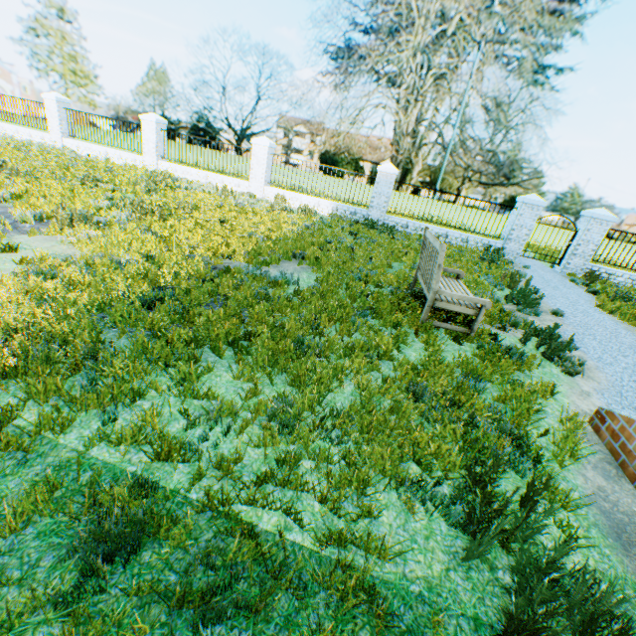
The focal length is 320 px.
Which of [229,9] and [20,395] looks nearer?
[20,395]

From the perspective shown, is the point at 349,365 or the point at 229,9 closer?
the point at 349,365

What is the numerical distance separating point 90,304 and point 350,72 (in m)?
65.3

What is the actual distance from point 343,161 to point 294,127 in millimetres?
10704

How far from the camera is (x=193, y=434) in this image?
2.59 meters

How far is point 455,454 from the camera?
9.45 ft

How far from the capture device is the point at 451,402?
3.38 meters

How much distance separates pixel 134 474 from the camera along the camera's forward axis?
7.24ft

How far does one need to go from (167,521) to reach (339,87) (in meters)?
67.2

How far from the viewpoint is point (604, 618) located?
166cm

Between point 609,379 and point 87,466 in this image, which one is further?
point 609,379

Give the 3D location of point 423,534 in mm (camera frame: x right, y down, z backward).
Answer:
(741, 1513, -2227)

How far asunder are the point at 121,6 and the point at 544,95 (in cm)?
6385

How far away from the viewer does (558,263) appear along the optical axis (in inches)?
504

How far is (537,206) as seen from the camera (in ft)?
39.2

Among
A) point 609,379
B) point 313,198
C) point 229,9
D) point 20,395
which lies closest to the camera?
point 20,395

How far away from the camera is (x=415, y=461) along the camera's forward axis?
276cm

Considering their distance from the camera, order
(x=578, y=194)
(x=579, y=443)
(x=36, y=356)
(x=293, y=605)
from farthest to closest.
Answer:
(x=578, y=194)
(x=579, y=443)
(x=36, y=356)
(x=293, y=605)

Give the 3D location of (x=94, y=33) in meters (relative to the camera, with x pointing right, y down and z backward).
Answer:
(-30.63, -39.09, -43.66)

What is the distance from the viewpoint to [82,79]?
45406 millimetres

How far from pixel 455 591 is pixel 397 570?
364 mm

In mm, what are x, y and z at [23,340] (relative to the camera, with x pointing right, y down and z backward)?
(-2711, 206, -2926)

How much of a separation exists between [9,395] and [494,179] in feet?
233
